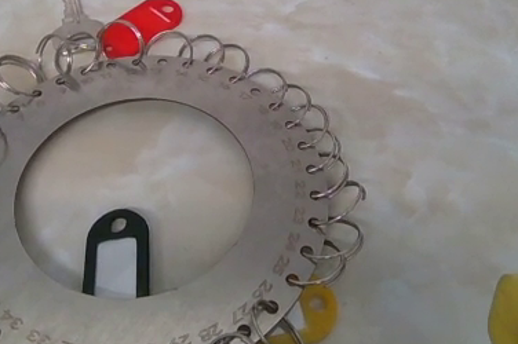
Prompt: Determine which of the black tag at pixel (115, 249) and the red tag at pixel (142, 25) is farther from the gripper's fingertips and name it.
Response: the red tag

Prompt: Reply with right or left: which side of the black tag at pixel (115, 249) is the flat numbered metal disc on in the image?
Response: right

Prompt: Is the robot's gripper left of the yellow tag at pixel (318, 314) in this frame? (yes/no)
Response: yes

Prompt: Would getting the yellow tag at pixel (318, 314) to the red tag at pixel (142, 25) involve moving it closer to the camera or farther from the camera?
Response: farther

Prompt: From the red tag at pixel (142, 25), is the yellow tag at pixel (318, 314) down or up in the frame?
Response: down

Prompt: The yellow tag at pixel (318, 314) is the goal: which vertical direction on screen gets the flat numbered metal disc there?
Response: down

